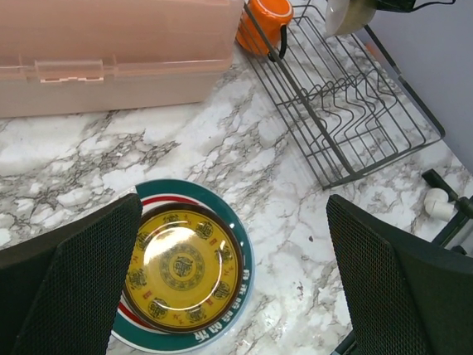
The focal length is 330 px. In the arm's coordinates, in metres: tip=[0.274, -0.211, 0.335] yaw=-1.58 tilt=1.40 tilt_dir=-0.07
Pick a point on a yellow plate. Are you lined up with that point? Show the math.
Yellow plate: at (185, 273)
Where the gripper would land if it went straight down: (167, 286)
Error right in the image ~ 0.019 m
Error up in the image ~ 0.016 m
Image right, in the arm's axes = (cos(yaw), sin(yaw)) = (cos(-1.58), sin(-1.58)) = (-0.009, -1.000)
Image up, in the arm's axes = (-sin(yaw), cos(yaw)) = (1.000, -0.009)
Move = error right * image right + error up * image up = 0.019 * (-0.009, -1.000) + 0.016 * (1.000, -0.009) = (0.016, -0.019) m
Goal = tip + move = (0.274, -0.211) + (0.016, -0.019) = (0.290, -0.230) m
Length of the move = sqrt(0.016**2 + (-0.019)**2) = 0.025 m
Lined up (within 0.02 m)? 0.025 >= 0.02, so no
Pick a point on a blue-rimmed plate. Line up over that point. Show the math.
Blue-rimmed plate: at (156, 193)
Where the gripper would land if it went straight down: (167, 286)
Error right in the image ~ -0.028 m
Error up in the image ~ 0.109 m
Image right, in the arm's axes = (cos(yaw), sin(yaw)) = (cos(-1.58), sin(-1.58)) = (-0.009, -1.000)
Image up, in the arm's axes = (-sin(yaw), cos(yaw)) = (1.000, -0.009)
Move = error right * image right + error up * image up = -0.028 * (-0.009, -1.000) + 0.109 * (1.000, -0.009) = (0.109, 0.027) m
Goal = tip + move = (0.274, -0.211) + (0.109, 0.027) = (0.383, -0.184) m
Length of the move = sqrt(0.109**2 + 0.027**2) = 0.112 m
Lined up before moving (within 0.02 m)? 0.112 >= 0.02, so no
